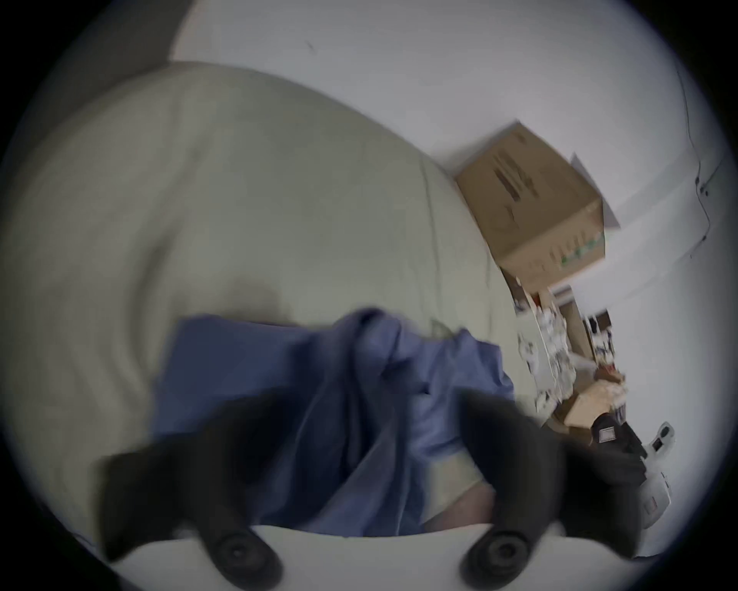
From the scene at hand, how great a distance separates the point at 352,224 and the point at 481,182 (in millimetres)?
842

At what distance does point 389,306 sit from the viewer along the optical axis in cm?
29.4

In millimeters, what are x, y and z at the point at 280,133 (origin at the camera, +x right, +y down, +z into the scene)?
(-171, -316, 324)

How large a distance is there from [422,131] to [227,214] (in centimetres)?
97.9

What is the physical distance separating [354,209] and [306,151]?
0.525 feet

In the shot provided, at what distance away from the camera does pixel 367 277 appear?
0.291 meters

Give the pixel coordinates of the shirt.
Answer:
(318, 399)

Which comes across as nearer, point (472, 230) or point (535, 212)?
point (535, 212)

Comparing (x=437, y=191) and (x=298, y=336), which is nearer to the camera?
(x=298, y=336)

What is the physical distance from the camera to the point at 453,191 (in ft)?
3.012

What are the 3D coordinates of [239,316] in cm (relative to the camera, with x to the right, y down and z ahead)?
(-11.5, 1.7, 17.3)

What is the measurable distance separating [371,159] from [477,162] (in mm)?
707

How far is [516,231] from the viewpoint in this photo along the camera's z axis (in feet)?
2.168

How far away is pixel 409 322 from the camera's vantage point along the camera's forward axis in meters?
0.304

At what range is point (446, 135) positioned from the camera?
0.811 metres

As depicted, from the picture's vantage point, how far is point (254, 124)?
29.3 cm

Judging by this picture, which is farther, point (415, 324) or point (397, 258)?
point (397, 258)

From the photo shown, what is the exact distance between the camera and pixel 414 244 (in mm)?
412
